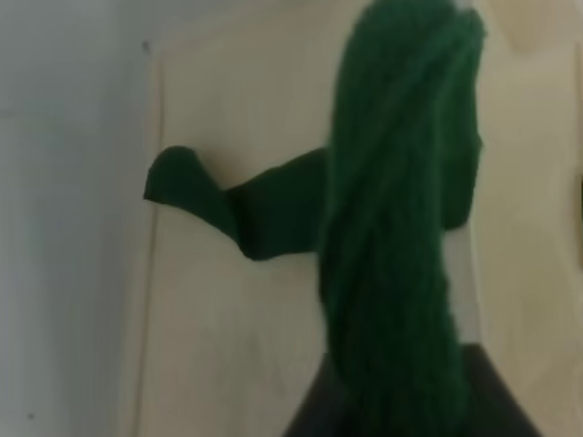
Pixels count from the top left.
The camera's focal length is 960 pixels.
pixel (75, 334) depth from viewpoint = 34 cm
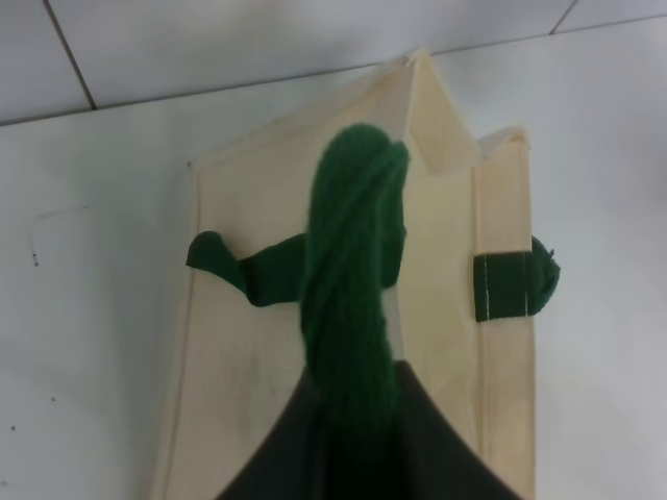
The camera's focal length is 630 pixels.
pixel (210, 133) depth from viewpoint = 38 cm
